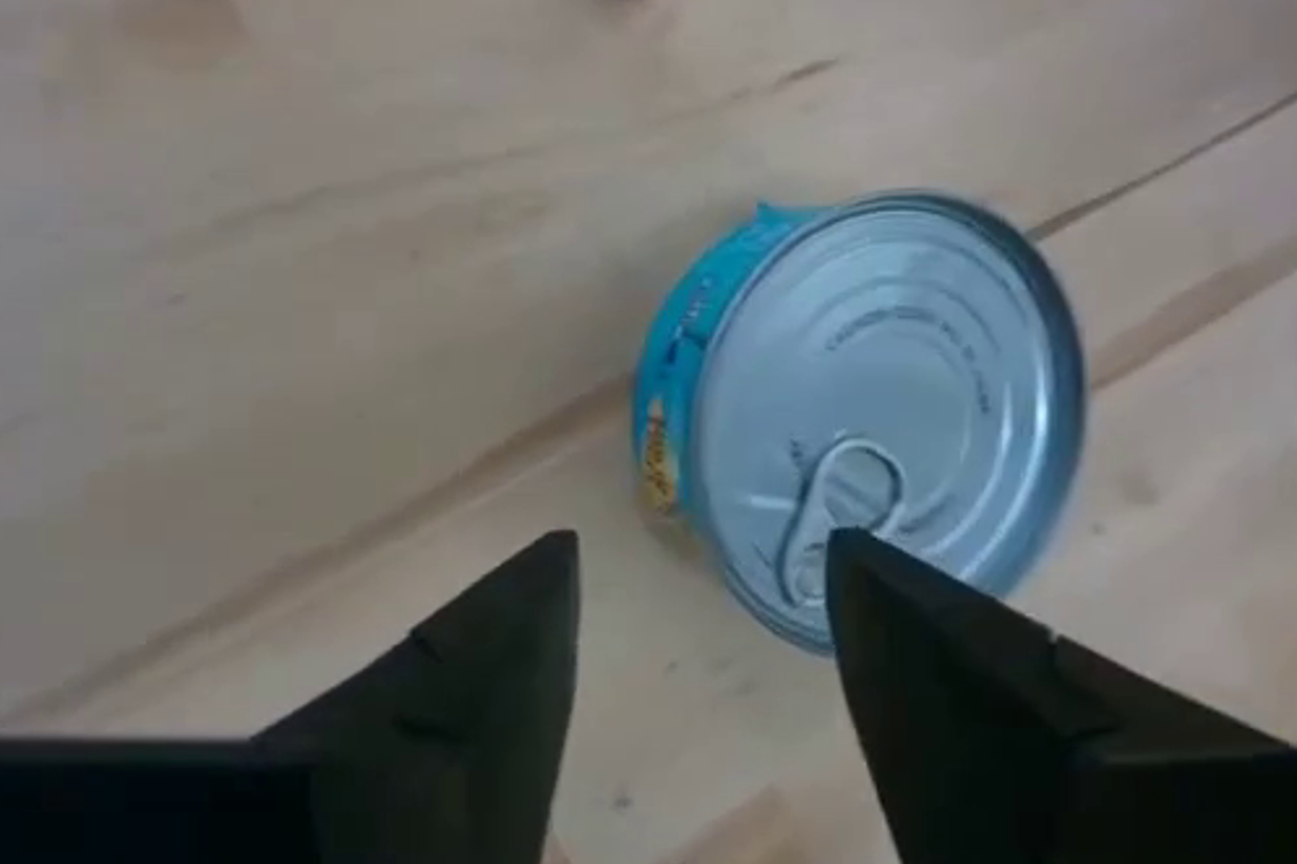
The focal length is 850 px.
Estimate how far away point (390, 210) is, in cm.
14.7
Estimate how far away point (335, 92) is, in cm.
14.1
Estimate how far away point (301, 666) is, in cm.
15.5
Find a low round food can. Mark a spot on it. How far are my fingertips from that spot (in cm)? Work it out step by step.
Where the fingertips would meet: pixel (712, 561), depth: about 11.0 cm
Low round food can: pixel (862, 390), depth: about 15.2 cm
Forward = object depth - fingertip depth = 15.2 - 11.0 = 4.2 cm
Right of the fingertips: about 3.1 cm
Down from the fingertips: about -2.3 cm
Distance = sqrt(forward^2 + right^2 + down^2) = sqrt(4.2^2 + 3.1^2 + (-2.3)^2) = 5.7 cm
